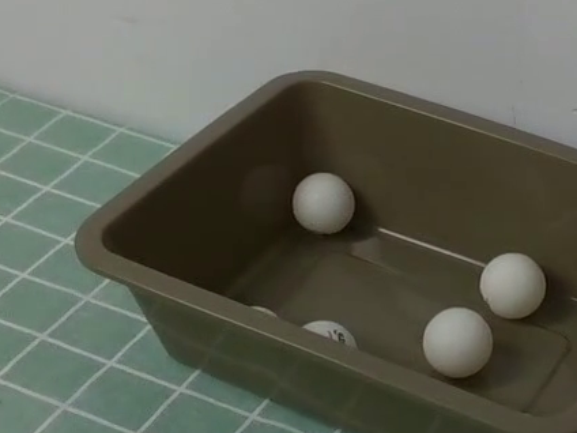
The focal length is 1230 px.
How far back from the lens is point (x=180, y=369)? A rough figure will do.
About 74 centimetres
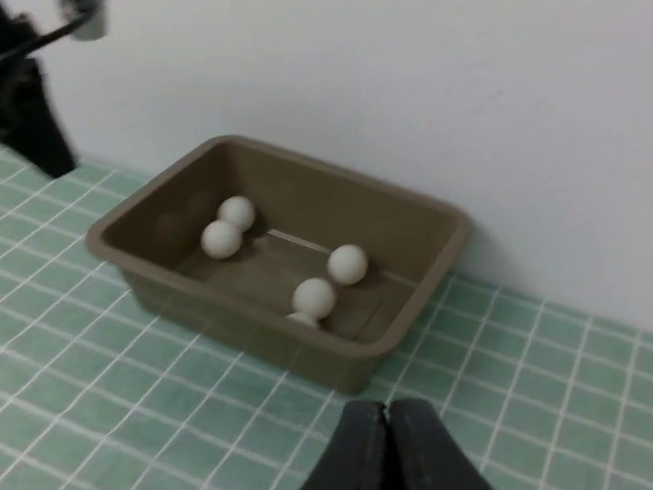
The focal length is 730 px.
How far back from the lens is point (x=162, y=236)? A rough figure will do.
About 75 centimetres
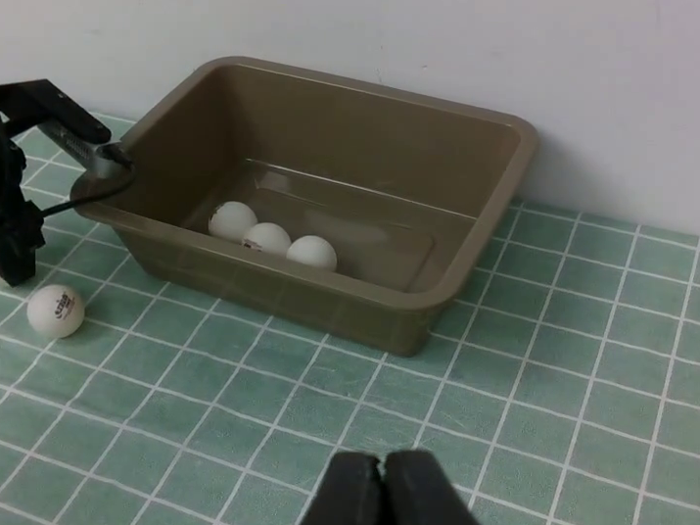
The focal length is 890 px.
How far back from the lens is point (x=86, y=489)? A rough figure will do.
About 58 centimetres
